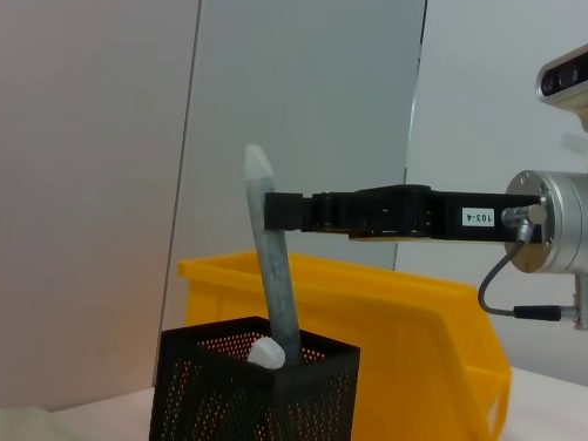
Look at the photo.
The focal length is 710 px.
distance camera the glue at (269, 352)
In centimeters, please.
I'd estimate 31.0 cm.
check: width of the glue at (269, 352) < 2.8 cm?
Yes.
